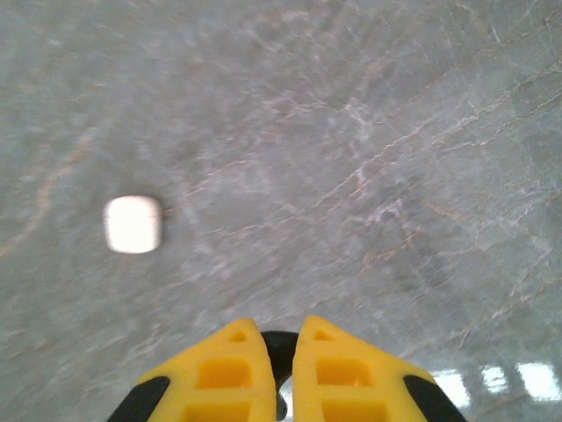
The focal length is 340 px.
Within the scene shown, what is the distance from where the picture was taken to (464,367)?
21.7cm

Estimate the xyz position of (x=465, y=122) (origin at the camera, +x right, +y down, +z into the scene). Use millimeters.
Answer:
(111, -52, 209)

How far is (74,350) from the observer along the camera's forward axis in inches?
12.64

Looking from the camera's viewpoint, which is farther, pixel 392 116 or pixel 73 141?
pixel 73 141

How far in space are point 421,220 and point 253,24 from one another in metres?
0.182

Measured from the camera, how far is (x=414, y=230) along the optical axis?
22.2 centimetres

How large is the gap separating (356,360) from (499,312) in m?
0.185

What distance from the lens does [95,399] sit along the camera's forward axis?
31.6cm

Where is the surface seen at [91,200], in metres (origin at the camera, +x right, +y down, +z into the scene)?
(-0.172, -0.006, 0.304)

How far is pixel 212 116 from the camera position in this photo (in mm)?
263

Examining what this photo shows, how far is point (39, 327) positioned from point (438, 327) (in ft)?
1.185

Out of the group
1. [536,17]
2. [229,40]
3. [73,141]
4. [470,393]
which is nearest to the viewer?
[536,17]

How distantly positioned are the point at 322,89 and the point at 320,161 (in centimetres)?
4.9

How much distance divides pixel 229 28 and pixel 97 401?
345 mm

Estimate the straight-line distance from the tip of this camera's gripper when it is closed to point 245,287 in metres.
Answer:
0.173

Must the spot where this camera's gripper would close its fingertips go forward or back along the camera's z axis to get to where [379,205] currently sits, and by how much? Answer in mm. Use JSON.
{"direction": "forward", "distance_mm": 135}

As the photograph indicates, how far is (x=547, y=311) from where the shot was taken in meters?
0.201

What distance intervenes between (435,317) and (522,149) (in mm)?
116

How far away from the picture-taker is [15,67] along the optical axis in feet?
1.066

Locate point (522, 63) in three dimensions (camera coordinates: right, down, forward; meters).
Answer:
(0.139, -0.084, 0.199)

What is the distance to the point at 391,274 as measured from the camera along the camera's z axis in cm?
22.8

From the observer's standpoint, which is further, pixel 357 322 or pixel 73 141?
pixel 73 141

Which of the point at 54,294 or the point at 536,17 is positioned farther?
the point at 54,294

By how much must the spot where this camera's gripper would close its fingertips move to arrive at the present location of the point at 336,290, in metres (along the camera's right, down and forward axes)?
(0.036, 0.022, 0.147)

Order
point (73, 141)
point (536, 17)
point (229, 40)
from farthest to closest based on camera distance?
point (73, 141), point (229, 40), point (536, 17)

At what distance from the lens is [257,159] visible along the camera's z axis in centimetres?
25.3

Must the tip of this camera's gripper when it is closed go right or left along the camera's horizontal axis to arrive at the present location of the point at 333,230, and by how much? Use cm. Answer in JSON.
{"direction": "right", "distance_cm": 3.3}
